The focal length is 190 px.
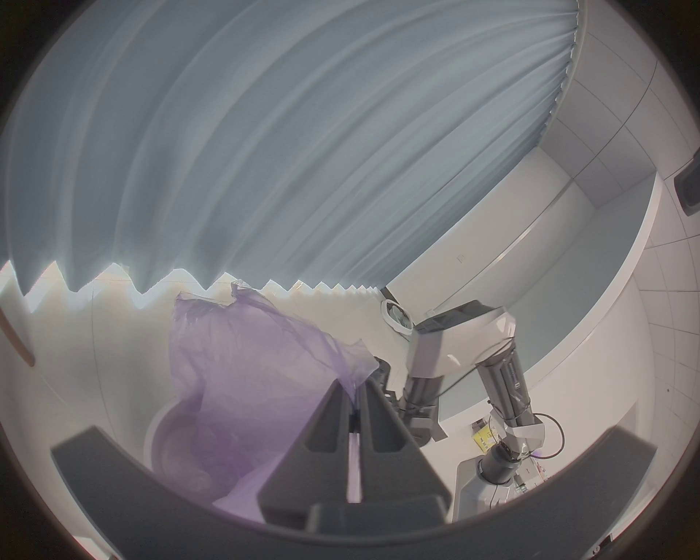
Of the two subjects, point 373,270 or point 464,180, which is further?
point 373,270

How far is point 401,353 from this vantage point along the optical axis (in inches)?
55.38

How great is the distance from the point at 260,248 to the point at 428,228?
4.012 ft

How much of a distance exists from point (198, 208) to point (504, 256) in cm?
233.2

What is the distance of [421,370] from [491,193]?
2232 millimetres

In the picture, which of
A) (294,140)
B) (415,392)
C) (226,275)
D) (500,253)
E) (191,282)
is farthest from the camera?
(500,253)

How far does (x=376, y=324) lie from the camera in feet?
4.852

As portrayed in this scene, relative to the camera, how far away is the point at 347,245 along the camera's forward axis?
929mm

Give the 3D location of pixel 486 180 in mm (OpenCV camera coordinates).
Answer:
(1156, -847, 1260)

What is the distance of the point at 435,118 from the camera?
49.8 centimetres

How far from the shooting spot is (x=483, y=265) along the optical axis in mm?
1702

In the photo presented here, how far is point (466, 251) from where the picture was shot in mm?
1770

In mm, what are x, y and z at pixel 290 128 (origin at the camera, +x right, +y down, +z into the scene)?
(-138, -356, 356)

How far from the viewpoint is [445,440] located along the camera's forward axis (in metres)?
0.963

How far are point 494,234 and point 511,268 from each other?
39.3cm

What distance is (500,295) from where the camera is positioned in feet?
5.383

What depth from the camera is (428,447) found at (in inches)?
32.95

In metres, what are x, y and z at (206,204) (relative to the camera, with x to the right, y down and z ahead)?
(-0.376, -0.199, 0.399)

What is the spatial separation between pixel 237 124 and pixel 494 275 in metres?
2.228

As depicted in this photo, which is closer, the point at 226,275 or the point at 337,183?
the point at 337,183

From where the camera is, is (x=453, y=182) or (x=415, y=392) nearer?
(x=415, y=392)

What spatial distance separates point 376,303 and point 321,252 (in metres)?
1.138

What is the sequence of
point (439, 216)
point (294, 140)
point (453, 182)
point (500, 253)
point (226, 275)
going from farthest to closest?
point (500, 253) > point (439, 216) > point (453, 182) > point (226, 275) > point (294, 140)
